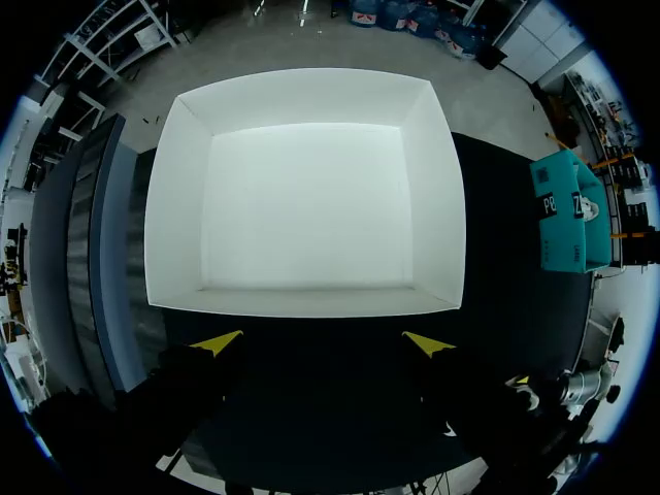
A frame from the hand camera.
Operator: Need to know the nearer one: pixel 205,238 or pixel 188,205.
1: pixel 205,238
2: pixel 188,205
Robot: 2
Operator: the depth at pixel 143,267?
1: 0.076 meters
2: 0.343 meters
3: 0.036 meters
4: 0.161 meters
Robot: 2
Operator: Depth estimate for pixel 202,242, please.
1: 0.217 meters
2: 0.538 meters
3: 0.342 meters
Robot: 3
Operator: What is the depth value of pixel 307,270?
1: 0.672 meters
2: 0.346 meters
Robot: 2
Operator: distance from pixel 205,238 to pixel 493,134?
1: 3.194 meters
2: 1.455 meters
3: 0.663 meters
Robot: 3
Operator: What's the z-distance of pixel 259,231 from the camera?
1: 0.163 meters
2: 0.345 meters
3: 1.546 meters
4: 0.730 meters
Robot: 2
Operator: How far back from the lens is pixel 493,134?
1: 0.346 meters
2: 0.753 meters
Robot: 1
